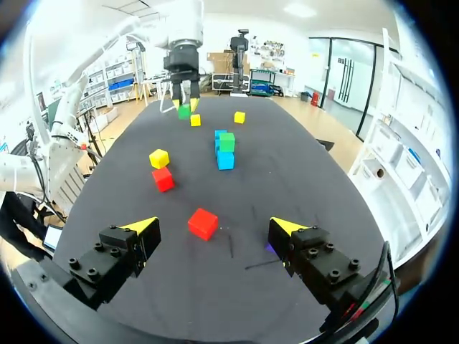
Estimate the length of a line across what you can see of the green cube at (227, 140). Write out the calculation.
Physical size ~ 4.0 cm
Endpoints: (227, 132), (227, 151)
Size in pixels = 151 - 132 = 19 px
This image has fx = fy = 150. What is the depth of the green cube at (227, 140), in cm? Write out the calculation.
Depth = focal length * physical size / size in pixels = 150 * 4.0 / 19 = 31.6 cm
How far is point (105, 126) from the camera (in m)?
2.41
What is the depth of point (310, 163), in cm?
33.9
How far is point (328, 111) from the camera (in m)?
3.35
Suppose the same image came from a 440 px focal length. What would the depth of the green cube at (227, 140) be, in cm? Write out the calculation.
Depth = focal length * physical size / size in pixels = 440 * 4.0 / 19 = 92.6 cm
